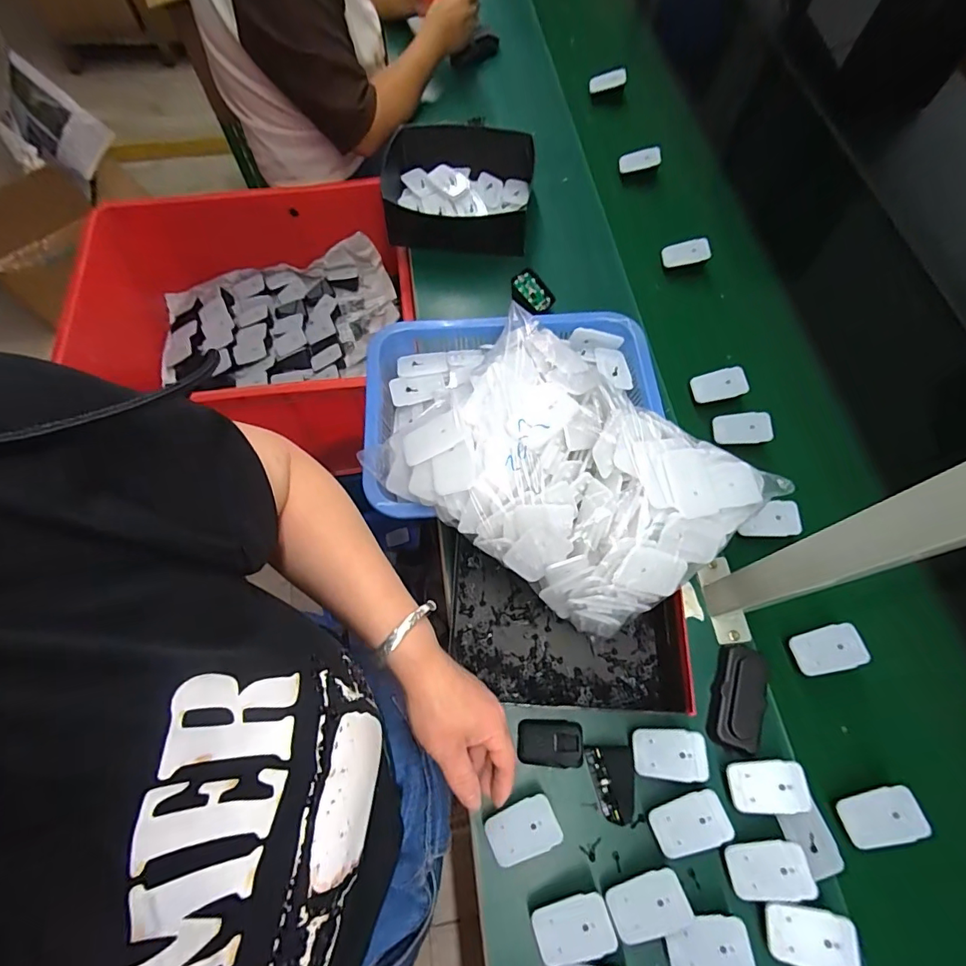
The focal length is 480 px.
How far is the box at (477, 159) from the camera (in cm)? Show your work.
Edge pixels: (380, 180), (532, 180)
Actual size ≈ 25.4 cm
Size in pixels = 532 - 380 = 152 px
Distance from the camera = focal length * actual size / size in pixels = 480 * 25.4 / 152 = 80.2 cm
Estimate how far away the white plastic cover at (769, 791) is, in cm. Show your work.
Edge pixels: (729, 788), (809, 789)
Actual size ≈ 8.1 cm
Size in pixels = sqrt((809 - 729)^2 + (789 - 788)^2) = 80 px
Distance from the camera = focal length * actual size / size in pixels = 480 * 8.1 / 80 = 48.6 cm
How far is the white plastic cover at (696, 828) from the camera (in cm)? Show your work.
Edge pixels: (656, 840), (725, 810)
Actual size ≈ 7.4 cm
Size in pixels = sqrt((725 - 656)^2 + (840 - 810)^2) = 75 px
Distance from the camera = focal length * actual size / size in pixels = 480 * 7.4 / 75 = 47.4 cm
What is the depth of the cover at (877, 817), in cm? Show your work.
Edge pixels: (845, 831), (922, 809)
Actual size ≈ 8.0 cm
Size in pixels = sqrt((922 - 845)^2 + (831 - 809)^2) = 80 px
Distance from the camera = focal length * actual size / size in pixels = 480 * 8.0 / 80 = 48.0 cm
